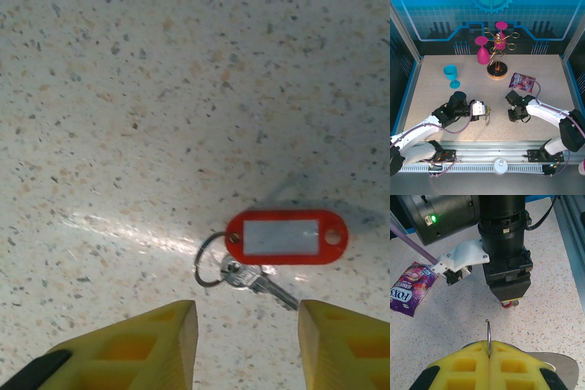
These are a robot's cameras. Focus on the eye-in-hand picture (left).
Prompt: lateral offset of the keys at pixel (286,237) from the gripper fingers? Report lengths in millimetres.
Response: 16 mm to the right.

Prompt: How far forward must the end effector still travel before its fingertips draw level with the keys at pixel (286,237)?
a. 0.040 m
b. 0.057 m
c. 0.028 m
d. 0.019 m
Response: a.

